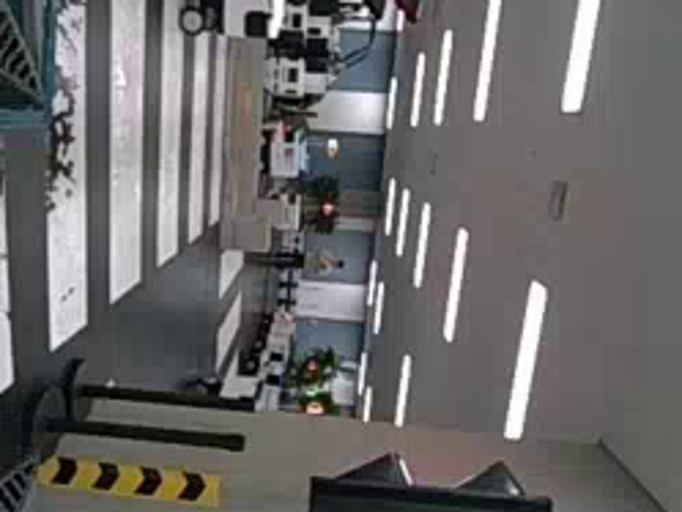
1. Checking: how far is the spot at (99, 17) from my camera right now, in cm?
Approximately 274.2 centimetres
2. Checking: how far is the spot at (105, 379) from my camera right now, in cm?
Approximately 320.2 centimetres
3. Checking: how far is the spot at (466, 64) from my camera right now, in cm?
Approximately 722.7 centimetres
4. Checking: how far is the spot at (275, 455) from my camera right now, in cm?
Approximately 277.8 centimetres
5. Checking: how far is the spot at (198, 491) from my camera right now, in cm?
Approximately 244.5 centimetres
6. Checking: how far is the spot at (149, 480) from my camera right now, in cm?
Approximately 243.3 centimetres
